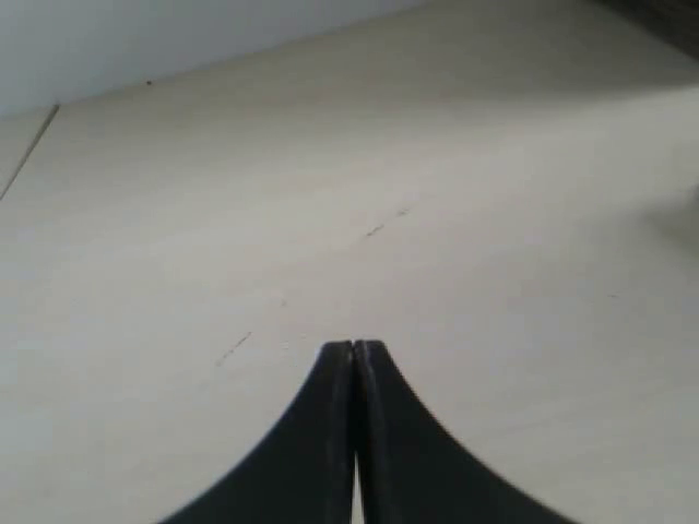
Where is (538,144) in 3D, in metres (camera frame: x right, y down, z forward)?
(0.141, -0.068, 0.397)

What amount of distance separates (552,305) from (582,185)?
104 millimetres

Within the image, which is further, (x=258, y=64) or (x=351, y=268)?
(x=258, y=64)

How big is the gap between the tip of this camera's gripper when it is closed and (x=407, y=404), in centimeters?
3.3

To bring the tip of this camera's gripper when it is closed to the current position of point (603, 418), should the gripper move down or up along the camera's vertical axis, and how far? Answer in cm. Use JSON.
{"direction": "down", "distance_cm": 5.0}

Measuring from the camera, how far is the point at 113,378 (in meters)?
0.330

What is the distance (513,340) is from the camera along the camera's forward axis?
28.5 centimetres

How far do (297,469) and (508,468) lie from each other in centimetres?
20.0

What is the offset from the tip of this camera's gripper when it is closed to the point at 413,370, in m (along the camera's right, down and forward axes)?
(0.033, 0.039, 0.166)

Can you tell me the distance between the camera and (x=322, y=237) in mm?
379

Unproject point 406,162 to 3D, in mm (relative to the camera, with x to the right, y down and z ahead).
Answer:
(47, -59, 421)

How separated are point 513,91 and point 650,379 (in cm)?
27.8

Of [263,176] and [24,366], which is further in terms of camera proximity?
[263,176]

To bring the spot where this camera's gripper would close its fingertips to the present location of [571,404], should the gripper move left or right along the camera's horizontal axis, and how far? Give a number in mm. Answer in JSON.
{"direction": "right", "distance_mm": 103}

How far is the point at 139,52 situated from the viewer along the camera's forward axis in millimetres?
624

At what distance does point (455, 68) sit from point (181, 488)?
1.356 feet

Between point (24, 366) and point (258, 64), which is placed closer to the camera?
point (24, 366)

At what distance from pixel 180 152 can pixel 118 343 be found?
0.220 meters

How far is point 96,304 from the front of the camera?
383mm

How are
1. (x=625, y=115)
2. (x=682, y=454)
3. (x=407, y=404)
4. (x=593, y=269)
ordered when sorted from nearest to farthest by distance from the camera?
(x=407, y=404), (x=682, y=454), (x=593, y=269), (x=625, y=115)

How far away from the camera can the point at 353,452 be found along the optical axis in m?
0.097

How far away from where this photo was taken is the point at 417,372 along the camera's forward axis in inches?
11.20

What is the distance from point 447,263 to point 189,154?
287 mm

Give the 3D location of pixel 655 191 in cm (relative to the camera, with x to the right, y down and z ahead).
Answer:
(19.1, -2.9, 33.7)

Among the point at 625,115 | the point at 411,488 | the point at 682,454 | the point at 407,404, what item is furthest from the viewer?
the point at 625,115

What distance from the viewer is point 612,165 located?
14.29 inches

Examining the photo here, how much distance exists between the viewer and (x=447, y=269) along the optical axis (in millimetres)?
331
